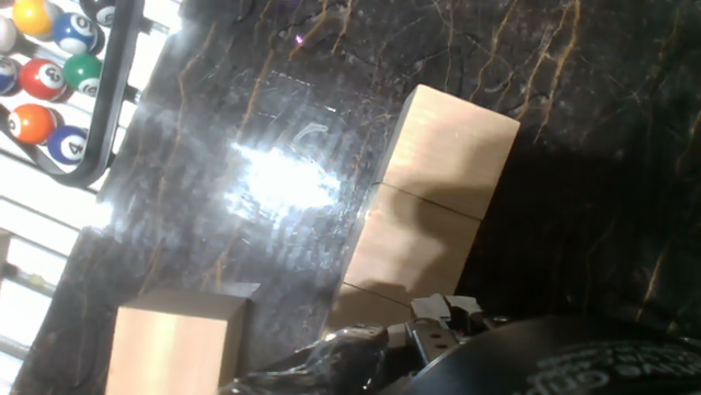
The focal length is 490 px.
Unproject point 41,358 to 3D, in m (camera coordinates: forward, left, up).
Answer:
(0.321, 0.205, -0.102)

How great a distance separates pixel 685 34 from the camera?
1.102ft

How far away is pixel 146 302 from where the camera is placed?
0.285 meters

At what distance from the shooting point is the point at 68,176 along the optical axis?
32.0 centimetres

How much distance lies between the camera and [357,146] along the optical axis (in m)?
0.328

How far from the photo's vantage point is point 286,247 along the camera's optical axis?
32.7 cm

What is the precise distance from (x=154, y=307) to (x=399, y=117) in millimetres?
184

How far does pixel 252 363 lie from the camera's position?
12.86 inches

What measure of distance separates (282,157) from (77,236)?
5.62 inches

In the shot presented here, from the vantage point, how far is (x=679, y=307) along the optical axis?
338mm

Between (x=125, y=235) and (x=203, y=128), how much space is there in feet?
0.280

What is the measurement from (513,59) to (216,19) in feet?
0.647

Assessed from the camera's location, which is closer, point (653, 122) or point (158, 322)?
point (158, 322)

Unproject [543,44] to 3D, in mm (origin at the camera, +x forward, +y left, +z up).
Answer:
(333, -124, 104)

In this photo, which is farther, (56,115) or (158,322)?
(56,115)

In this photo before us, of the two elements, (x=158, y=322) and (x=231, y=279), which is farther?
(x=231, y=279)

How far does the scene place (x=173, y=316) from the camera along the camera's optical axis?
0.266m

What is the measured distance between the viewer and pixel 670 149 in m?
0.337

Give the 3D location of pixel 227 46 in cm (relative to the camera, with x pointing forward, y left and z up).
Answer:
(32.4, 8.5, 10.0)

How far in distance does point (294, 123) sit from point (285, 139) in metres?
0.012

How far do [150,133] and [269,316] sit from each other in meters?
0.142
